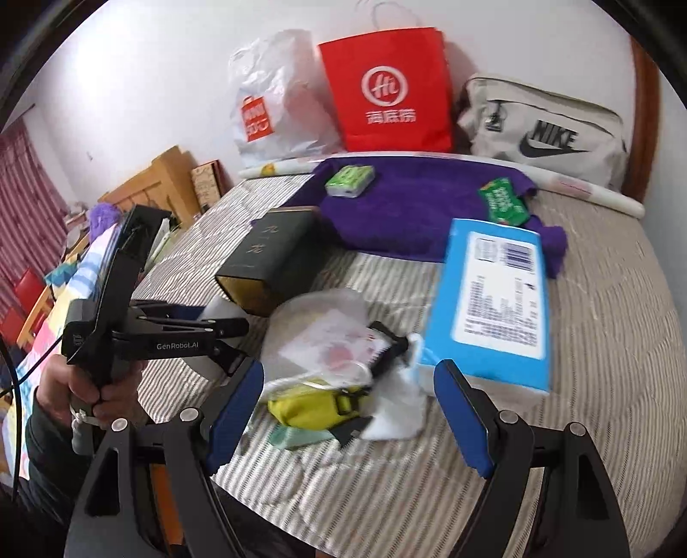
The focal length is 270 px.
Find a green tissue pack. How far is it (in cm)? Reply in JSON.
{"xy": [350, 180], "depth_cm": 38.5}
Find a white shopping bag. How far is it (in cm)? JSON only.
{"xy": [275, 102], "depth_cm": 41.6}
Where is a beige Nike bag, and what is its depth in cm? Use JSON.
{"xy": [545, 128], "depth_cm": 28.9}
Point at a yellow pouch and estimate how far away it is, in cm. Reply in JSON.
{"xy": [313, 406], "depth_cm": 16.0}
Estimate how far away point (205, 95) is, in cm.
58.5
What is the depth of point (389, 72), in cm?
35.5
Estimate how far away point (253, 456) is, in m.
0.183
